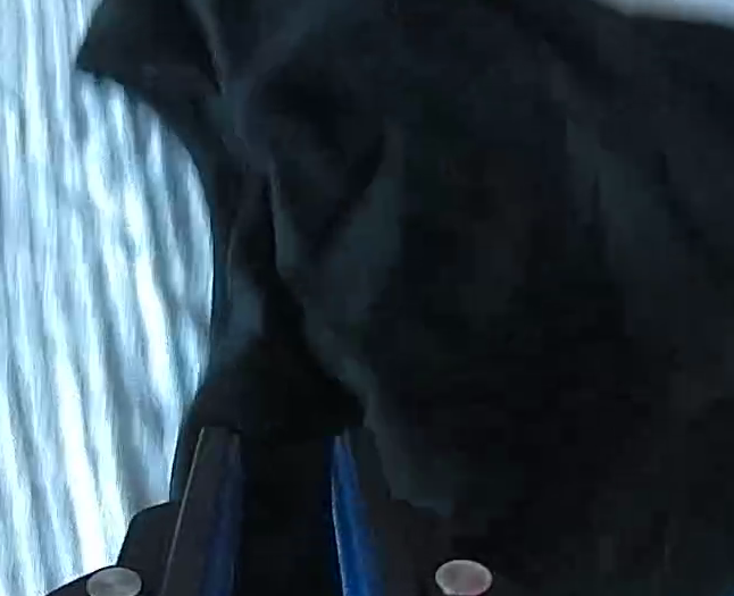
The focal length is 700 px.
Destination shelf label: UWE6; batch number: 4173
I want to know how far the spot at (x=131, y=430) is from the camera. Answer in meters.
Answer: approximately 0.171 m
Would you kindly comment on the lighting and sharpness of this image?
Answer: The image is rather blurry, with very dark areas contrasting with a bright area on the left.
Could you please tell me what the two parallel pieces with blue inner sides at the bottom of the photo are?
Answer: Gripper fingers
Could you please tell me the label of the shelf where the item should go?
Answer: The item should go to the shelf labelled UWE6.
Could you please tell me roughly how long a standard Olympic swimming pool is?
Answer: 50 metres
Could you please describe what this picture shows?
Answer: A gripper with two blue-edged fingers is positioned over a piece of dark, wrinkled fabric that looks like a garment, with a bright, pale streaked surface to the left.
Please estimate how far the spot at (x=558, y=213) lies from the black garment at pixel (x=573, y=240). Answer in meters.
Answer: approximately 0.008 m
